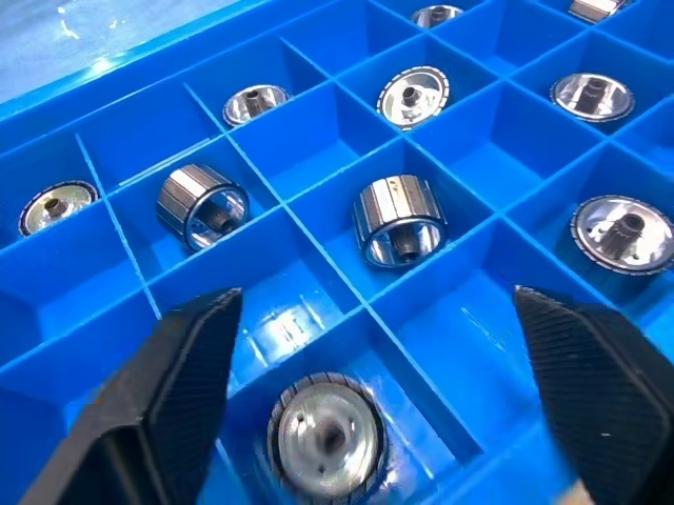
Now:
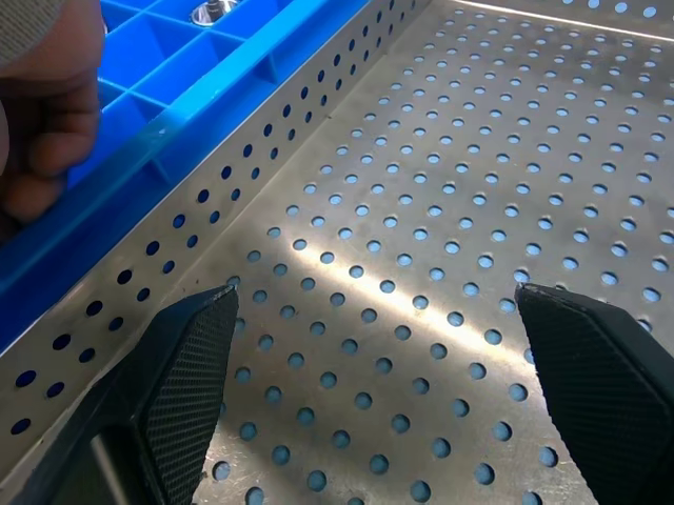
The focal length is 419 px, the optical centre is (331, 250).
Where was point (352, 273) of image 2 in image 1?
out of view
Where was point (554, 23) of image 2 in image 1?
out of view
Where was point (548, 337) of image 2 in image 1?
on the gripper
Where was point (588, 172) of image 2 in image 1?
out of view
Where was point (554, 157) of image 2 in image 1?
out of view
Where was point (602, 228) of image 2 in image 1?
out of view
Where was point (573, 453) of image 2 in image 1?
on the gripper
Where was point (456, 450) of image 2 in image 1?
out of view
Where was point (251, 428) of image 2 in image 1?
out of view
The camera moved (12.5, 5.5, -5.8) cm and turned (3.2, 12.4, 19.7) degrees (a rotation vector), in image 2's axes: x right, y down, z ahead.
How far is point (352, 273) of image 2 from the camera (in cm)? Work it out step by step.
Same point in image 1: out of view, so can't triangulate
Depth ≈ 20.2 cm
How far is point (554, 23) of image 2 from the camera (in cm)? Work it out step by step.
Same point in image 1: out of view, so can't triangulate
Depth ≈ 29.3 cm
